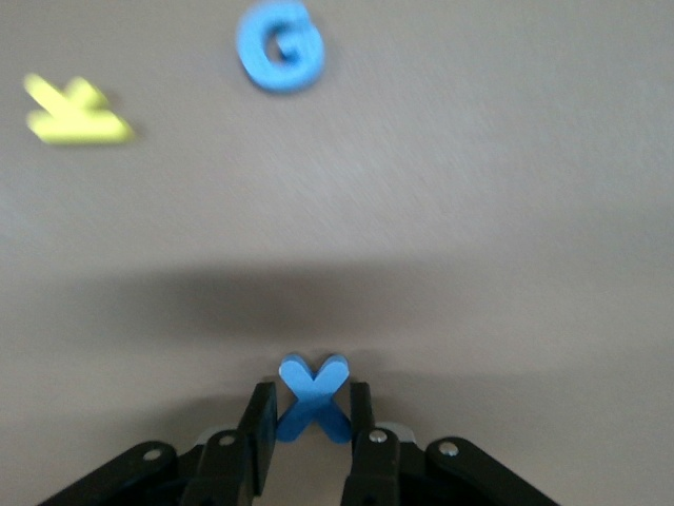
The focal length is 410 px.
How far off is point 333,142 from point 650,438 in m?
0.175

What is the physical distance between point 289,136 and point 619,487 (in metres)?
0.194

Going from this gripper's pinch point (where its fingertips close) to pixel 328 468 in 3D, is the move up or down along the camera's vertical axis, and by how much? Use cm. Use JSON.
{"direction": "down", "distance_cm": 2.6}

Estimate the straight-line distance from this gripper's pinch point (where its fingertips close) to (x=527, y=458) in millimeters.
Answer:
90

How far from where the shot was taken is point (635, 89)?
0.157 meters

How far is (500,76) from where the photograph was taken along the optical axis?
15.5 cm

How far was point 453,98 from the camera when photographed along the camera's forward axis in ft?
0.508

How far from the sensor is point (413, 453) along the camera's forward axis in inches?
4.58

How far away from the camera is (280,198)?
0.509ft

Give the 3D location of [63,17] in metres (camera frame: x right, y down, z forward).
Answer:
(-0.101, -0.087, 0.148)

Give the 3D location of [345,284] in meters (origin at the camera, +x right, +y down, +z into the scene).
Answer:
(0.003, 0.011, 0.158)

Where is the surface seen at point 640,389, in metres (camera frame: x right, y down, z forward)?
(0.122, 0.055, 0.164)

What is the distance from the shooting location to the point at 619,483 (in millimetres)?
166

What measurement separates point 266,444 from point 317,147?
0.352 ft

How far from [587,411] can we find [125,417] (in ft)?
0.605

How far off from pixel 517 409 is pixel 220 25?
0.188m

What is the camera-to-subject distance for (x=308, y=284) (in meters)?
0.157

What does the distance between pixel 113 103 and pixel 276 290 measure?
9.3cm

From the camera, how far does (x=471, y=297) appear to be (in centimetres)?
16.0

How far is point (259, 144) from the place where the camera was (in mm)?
154

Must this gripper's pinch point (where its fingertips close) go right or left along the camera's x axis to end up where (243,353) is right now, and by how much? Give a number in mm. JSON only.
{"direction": "left", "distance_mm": 26}

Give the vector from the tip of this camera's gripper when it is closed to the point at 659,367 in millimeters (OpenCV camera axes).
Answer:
(141, -14, 0)
